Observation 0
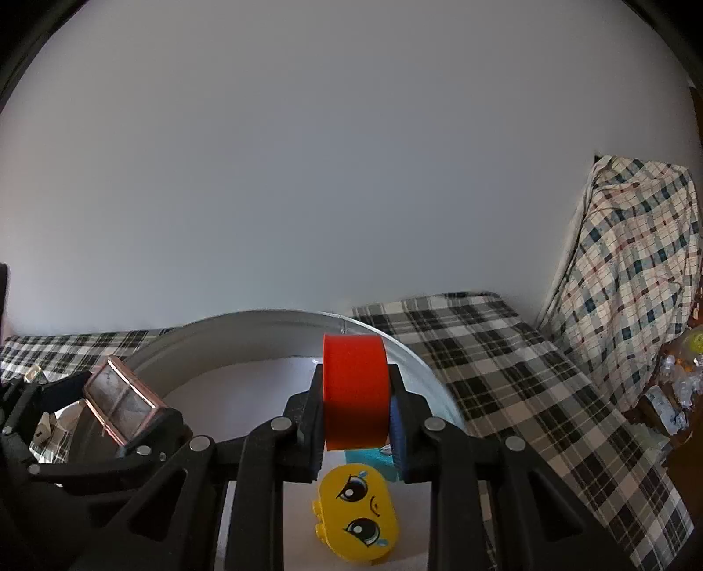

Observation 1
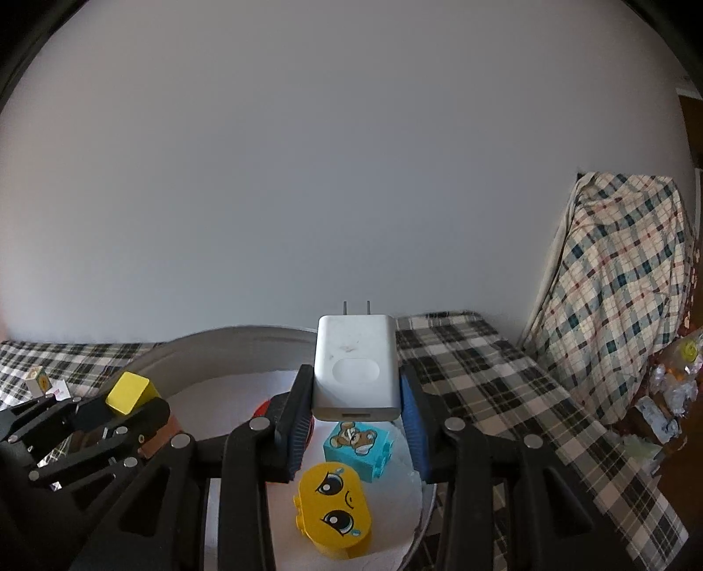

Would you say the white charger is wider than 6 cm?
Nope.

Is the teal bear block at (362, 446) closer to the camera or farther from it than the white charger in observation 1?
Farther.

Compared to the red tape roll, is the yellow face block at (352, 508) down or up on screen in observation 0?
Down.

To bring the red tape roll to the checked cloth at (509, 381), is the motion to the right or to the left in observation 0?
Right.

